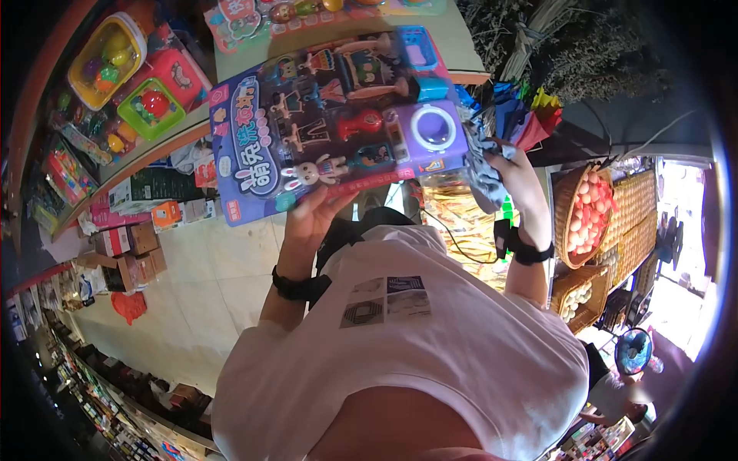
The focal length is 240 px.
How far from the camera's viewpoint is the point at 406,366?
0.17 m

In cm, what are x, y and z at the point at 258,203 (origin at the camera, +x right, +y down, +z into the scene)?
(-15.9, -2.9, 34.9)

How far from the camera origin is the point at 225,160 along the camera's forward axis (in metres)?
0.34

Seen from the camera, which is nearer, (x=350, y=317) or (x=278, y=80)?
(x=350, y=317)

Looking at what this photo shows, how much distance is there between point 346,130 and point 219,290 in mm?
1699

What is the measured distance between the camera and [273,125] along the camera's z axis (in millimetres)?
333

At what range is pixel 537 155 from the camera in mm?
948

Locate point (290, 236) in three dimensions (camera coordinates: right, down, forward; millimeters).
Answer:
(-105, 22, 348)

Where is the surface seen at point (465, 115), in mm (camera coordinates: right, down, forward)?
(176, -179, 339)

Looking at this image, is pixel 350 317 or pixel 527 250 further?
pixel 527 250

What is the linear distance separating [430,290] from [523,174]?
0.20 metres

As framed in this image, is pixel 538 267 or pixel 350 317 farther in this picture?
pixel 538 267

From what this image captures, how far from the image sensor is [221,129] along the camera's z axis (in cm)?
33.8

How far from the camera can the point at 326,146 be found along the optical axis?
1.114 feet

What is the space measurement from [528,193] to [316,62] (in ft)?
1.23

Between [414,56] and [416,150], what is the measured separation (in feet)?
0.60

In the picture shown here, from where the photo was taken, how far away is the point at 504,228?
34.0 cm

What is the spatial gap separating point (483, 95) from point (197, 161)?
1171 mm

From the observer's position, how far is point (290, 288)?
1.143 ft

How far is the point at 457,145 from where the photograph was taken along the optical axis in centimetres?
33.0

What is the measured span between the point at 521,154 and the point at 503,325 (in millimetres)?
231
